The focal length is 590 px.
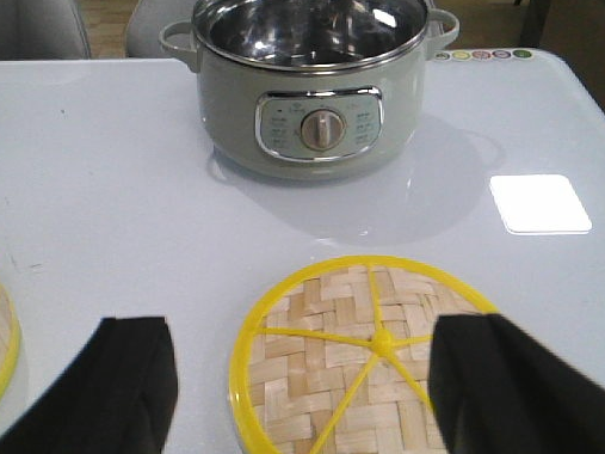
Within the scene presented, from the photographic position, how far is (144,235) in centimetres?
56.0

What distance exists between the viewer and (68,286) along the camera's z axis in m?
0.514

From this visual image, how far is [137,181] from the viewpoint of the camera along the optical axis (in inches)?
24.39

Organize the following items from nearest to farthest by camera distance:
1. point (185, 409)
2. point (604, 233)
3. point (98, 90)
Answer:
1. point (185, 409)
2. point (604, 233)
3. point (98, 90)

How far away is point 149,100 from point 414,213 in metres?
0.369

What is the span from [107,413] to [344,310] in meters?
0.378

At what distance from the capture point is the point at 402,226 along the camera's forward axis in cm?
57.2

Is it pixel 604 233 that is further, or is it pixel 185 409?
pixel 604 233

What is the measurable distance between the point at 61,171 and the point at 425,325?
42.0 centimetres

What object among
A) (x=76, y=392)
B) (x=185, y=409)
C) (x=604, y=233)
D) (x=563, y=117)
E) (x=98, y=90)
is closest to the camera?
(x=76, y=392)

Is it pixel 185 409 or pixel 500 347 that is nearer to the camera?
pixel 500 347

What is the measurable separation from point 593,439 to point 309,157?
0.491m

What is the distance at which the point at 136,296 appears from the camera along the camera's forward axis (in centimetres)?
50.6

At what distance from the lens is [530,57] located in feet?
2.665

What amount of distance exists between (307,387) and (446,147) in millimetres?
361

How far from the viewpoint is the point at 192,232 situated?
1.851ft

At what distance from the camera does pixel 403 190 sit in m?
0.610

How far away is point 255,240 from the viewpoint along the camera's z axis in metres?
0.555

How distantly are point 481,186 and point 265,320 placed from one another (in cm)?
28.7

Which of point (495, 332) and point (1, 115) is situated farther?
point (1, 115)

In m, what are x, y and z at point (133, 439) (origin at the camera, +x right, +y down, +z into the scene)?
(-0.024, 0.030, 0.086)

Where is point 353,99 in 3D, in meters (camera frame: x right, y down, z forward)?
(0.046, -0.115, 0.528)

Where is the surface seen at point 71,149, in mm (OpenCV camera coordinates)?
(-263, -87, 660)
